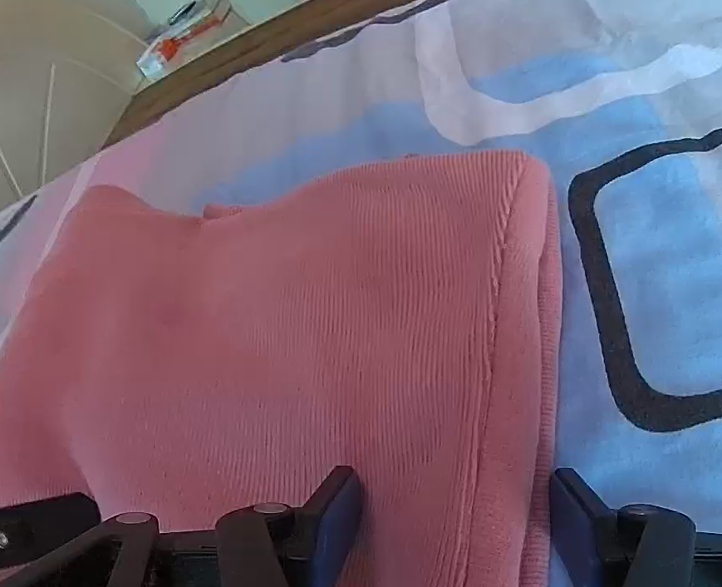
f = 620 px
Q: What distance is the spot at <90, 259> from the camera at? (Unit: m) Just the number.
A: 0.243
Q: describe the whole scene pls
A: A pink ribbed piece of fabric lies on a patterned sheet in blue, grey, white and black. Black gripper parts show along the bottom edge. At the top left there's a wooden edge, a beige surface and a small white and orange-red item in the background.
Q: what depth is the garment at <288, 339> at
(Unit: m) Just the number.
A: 0.177
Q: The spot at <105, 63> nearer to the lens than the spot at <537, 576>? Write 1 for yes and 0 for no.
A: 0
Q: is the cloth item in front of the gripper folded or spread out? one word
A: Folded
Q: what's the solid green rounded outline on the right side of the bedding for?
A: It's black, not green; looks like part of the printed pattern.
